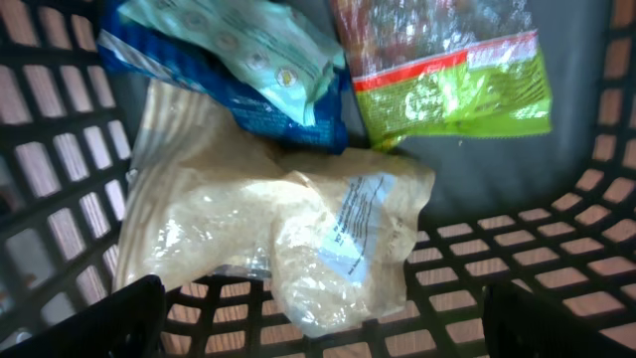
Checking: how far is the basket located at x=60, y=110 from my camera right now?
188 mm
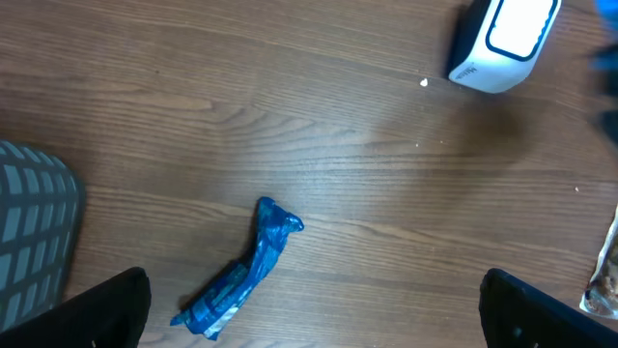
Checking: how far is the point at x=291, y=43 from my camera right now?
406 mm
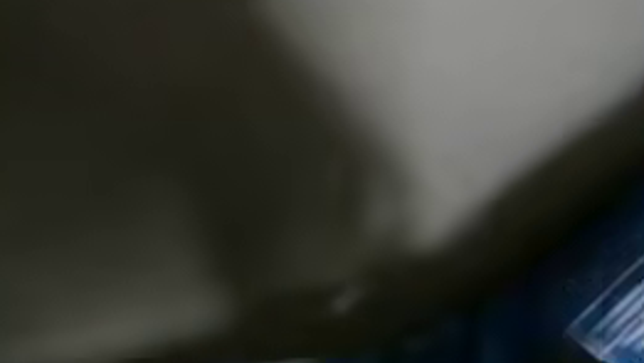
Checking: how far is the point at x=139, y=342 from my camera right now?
113 mm
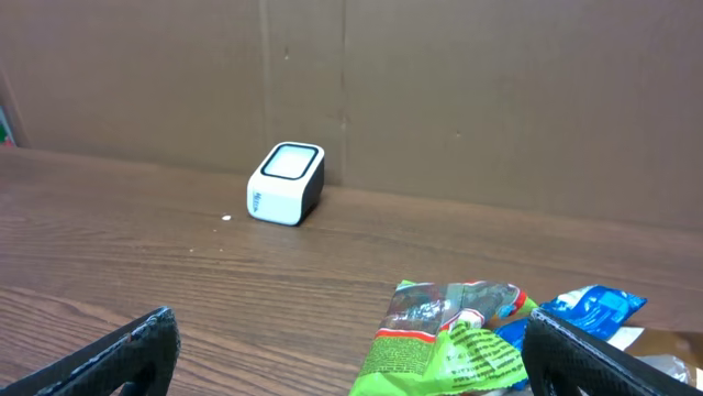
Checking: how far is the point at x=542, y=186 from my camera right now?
561 mm
